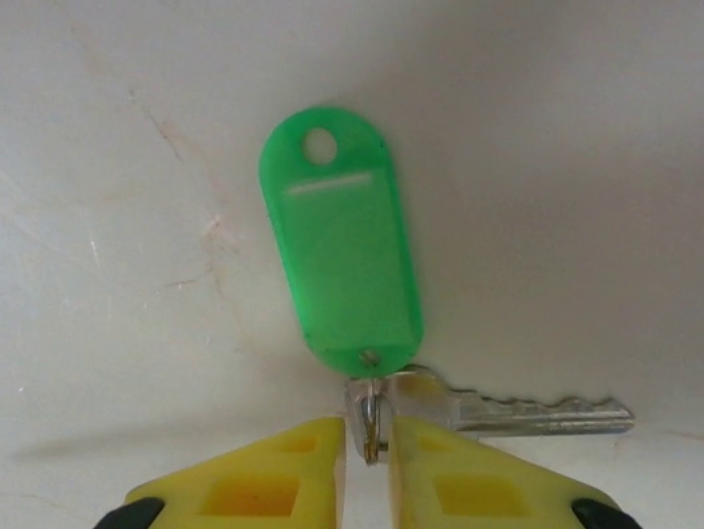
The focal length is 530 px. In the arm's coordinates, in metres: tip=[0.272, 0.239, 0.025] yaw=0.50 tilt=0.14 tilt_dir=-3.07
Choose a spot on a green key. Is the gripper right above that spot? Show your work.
Green key: at (333, 208)
Spot straight below the gripper: (373, 411)
Offset right in the image: about -0.007 m
Offset up in the image: about 0.041 m
Image right, in the arm's axes = (cos(yaw), sin(yaw)) = (cos(0.50), sin(0.50)) = (0.878, 0.479)
Image up, in the arm's axes = (-sin(yaw), cos(yaw)) = (-0.479, 0.878)
Move = offset right * image right + offset up * image up = -0.007 * (0.878, 0.479) + 0.041 * (-0.479, 0.878) = (-0.026, 0.033) m
Target = tip + move = (0.272, 0.239) + (-0.026, 0.033) = (0.246, 0.272) m
Distance to move = sqrt((-0.026)^2 + 0.033^2) = 0.042 m
Lined up (within 0.02 m)? 0.042 >= 0.02, so no
